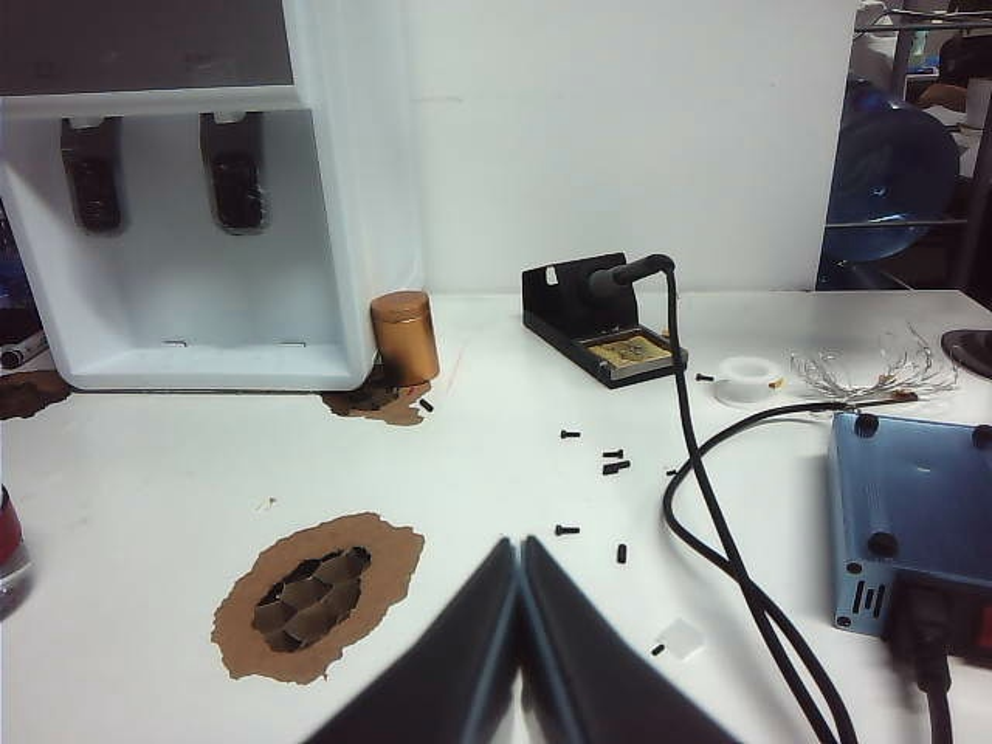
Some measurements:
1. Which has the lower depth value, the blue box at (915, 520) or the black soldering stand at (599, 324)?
The blue box
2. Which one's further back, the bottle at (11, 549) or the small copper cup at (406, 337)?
The small copper cup
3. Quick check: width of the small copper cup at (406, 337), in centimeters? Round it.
4 cm
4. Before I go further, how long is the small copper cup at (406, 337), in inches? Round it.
3 in
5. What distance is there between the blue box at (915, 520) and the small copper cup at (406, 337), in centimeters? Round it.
37 cm
